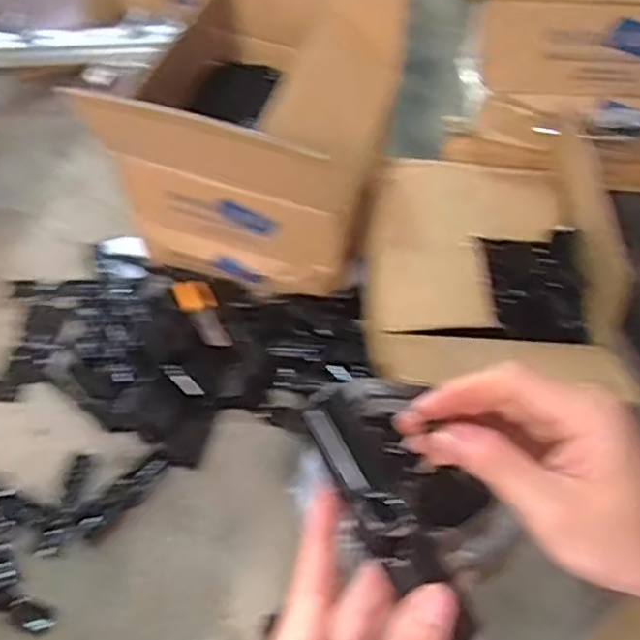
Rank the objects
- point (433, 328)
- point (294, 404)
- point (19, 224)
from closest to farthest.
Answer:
point (433, 328)
point (294, 404)
point (19, 224)

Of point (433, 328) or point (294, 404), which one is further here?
point (294, 404)

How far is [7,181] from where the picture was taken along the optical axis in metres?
1.158

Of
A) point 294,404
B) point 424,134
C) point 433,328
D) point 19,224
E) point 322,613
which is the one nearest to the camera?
point 322,613

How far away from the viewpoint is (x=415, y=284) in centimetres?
90.2

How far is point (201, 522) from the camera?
33.65 inches

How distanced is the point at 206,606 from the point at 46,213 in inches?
26.71

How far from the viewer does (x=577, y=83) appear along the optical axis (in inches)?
33.37

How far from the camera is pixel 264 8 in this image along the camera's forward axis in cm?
89.4

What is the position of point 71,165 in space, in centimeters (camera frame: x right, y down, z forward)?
(-43.6, -27.2, 119.2)

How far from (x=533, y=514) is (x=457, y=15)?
4.026 feet

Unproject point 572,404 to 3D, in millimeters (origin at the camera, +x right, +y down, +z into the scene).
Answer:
(112, 37, 303)

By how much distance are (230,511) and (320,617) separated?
1.819 feet

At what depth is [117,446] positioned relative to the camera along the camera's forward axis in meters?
0.896

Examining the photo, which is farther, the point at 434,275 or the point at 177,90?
the point at 177,90

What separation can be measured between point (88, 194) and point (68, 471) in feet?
1.611

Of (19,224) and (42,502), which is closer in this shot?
(42,502)

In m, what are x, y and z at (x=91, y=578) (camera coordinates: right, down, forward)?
(-0.269, 0.304, 0.825)

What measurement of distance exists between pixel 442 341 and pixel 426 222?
0.712 feet

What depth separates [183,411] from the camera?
0.913 m

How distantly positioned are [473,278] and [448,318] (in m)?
0.074

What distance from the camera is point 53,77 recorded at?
131.9cm

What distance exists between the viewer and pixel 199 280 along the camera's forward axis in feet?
3.431
